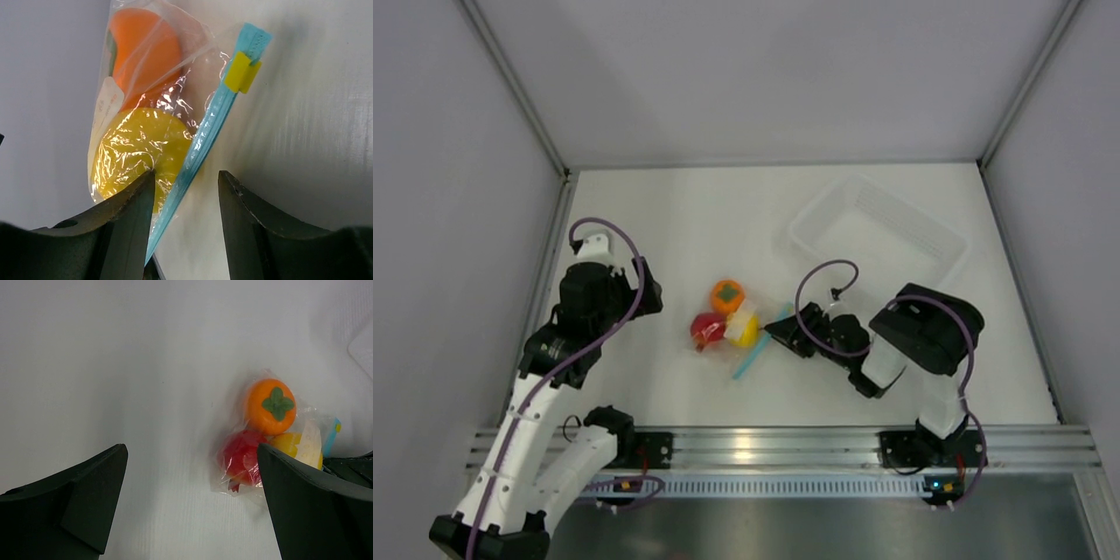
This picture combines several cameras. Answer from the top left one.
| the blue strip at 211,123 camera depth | 11.9 centimetres |
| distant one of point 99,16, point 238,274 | point 99,16 |
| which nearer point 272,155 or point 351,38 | point 351,38 |
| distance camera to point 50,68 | 63.2 centimetres |
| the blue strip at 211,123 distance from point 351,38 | 6.3 centimetres |
